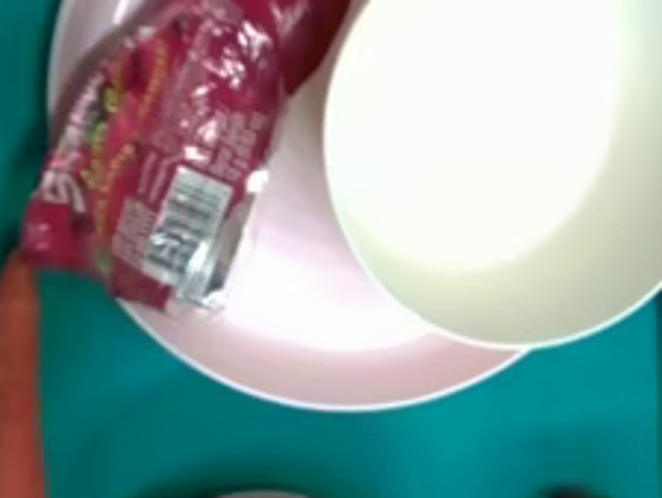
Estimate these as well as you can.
<question>Taking the spot at <342, 95> as the reference, how far behind it is the spot at <54, 290> in depth?</question>
<answer>42mm</answer>
<question>is the spot at <431, 425> nearer to camera compared to the spot at <348, 81>
Write 1 for yes and 0 for no.</question>
<answer>0</answer>
<question>From the camera, how far is the spot at <116, 142>?</question>
<answer>249mm</answer>
<question>I want to know how far the spot at <116, 142> is from the spot at <642, 128>.</question>
<answer>159mm</answer>
<question>How far apart are the spot at <54, 290> and the spot at <431, 425> in real space, point to point?</question>
<answer>133mm</answer>
<question>What's the depth of the spot at <407, 340> in this frame?</question>
<answer>311mm</answer>
